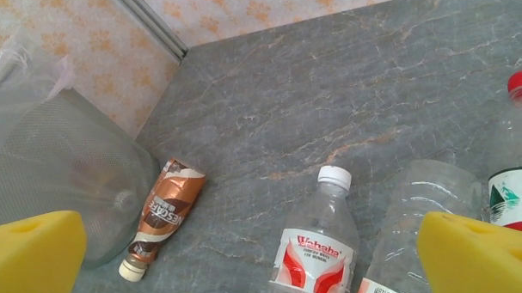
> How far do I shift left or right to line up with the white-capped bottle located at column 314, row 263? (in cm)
5.1 cm right
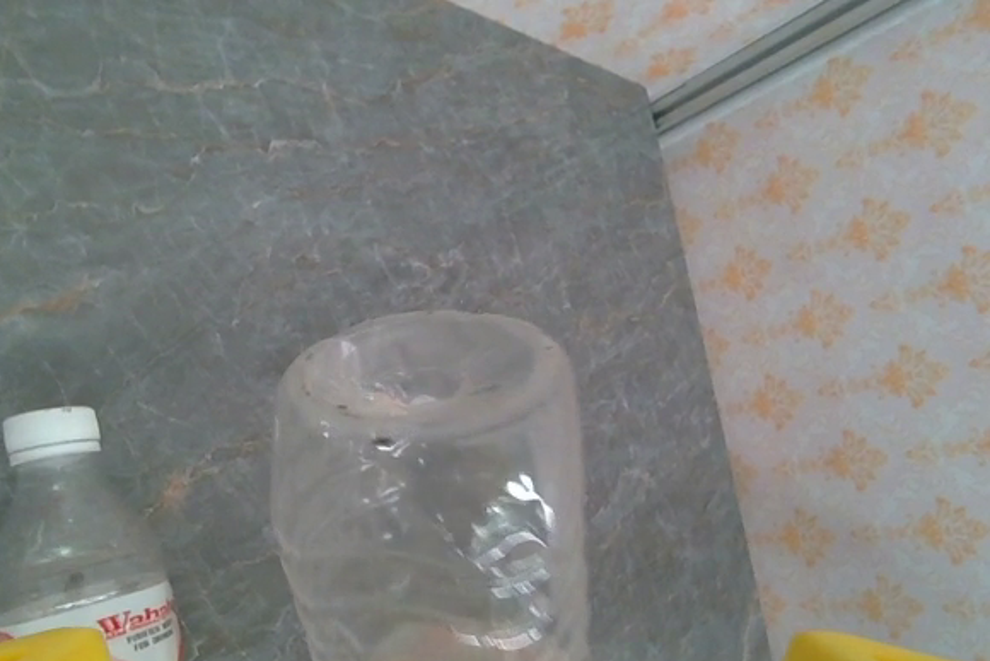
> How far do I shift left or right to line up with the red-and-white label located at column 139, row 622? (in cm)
11.0 cm left
